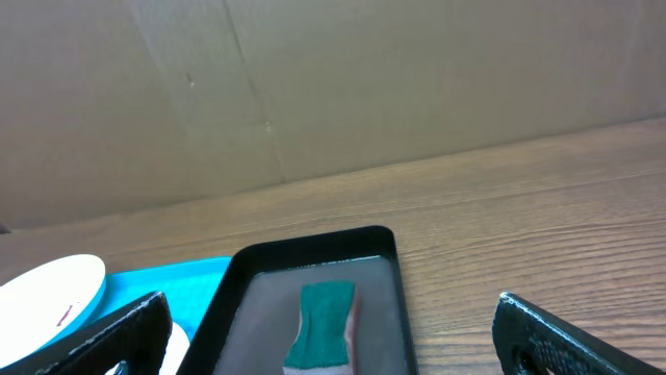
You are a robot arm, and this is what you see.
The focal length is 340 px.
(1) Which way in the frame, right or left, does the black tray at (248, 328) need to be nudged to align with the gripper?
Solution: right
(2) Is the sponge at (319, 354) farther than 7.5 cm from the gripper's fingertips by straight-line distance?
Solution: Yes
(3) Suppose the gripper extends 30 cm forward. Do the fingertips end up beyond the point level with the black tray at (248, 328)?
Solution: Yes
